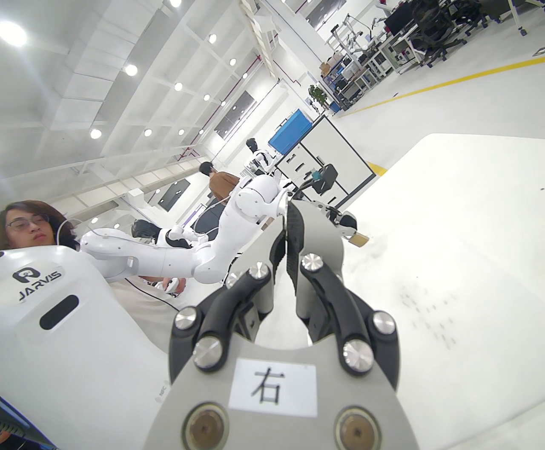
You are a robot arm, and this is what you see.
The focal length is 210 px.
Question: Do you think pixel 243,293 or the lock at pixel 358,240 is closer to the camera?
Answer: Pixel 243,293

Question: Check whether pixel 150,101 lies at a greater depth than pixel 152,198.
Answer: No

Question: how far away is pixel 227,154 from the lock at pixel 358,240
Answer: 644 cm

